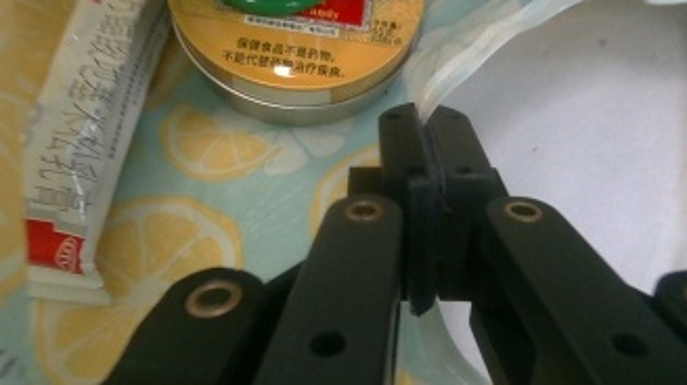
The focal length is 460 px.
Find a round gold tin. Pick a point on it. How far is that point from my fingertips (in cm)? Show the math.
Where the fingertips would meet: pixel (407, 166), depth ≈ 10.8 cm
Round gold tin: pixel (302, 65), depth ≈ 11.8 cm
Ahead = object depth − fingertip depth = 11.8 − 10.8 = 1.0 cm
Right of the fingertips ≈ -2.7 cm
Down from the fingertips ≈ -2.7 cm
Straight-line distance = √(ahead² + right² + down²) = √(1.0² + (-2.7)² + (-2.7)²) = 3.9 cm
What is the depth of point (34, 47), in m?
0.115
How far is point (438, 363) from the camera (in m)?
0.118
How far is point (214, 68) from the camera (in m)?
0.117
